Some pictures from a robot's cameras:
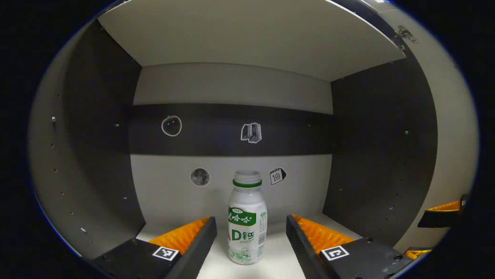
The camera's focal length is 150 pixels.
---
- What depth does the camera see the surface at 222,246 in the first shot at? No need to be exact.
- about 239 mm
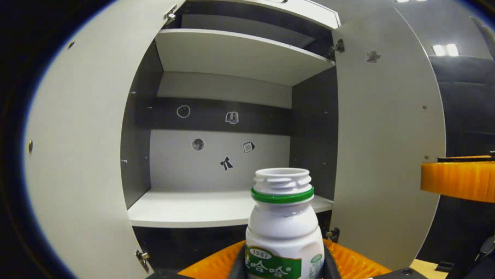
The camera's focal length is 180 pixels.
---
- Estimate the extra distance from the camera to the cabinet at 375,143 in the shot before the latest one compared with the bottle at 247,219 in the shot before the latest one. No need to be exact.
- about 55 mm
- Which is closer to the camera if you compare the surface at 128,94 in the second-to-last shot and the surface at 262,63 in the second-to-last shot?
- the surface at 128,94 in the second-to-last shot
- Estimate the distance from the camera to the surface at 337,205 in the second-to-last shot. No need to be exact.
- about 310 mm
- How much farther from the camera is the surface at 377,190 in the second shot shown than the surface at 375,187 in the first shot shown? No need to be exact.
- 49 mm
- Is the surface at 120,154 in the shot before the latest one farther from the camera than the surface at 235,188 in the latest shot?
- no
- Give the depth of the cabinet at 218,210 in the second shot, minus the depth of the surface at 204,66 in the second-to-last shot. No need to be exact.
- 64 mm
